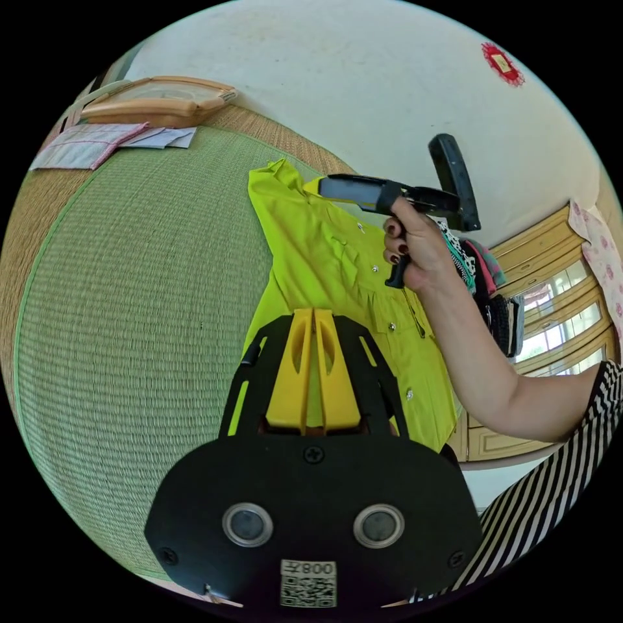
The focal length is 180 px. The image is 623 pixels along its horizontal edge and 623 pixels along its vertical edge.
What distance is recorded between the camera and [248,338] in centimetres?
16.3

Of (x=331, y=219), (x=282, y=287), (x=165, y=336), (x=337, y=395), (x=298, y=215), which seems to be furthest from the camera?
(x=331, y=219)

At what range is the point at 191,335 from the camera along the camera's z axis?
0.438 ft

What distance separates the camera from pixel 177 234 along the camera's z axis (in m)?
0.15

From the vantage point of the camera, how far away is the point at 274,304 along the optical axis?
0.19m

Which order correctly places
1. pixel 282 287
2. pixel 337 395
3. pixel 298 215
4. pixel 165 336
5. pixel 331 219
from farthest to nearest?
pixel 331 219
pixel 298 215
pixel 282 287
pixel 165 336
pixel 337 395

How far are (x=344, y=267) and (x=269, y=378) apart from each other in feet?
0.83

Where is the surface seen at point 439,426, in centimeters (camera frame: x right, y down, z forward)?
(31.1, 27.1, 33.8)

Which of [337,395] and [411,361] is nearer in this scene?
[337,395]

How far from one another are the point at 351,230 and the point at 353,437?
0.38m

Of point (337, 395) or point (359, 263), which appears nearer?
point (337, 395)

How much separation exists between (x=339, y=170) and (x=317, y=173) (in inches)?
6.94

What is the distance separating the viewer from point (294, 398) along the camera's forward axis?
6.9cm

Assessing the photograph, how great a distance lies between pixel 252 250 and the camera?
0.655 ft

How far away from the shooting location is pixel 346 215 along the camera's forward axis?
0.37m

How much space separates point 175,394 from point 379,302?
0.34 meters

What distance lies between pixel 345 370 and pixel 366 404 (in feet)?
0.06

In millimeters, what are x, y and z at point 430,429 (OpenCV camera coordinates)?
(262, 252, 310)

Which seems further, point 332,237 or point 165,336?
point 332,237

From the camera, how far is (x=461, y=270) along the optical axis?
0.60 m

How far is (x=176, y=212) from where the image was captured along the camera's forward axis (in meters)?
0.15

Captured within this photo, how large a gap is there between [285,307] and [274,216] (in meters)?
0.13

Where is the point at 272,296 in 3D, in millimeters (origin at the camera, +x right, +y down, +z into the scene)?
(-43, -22, 192)
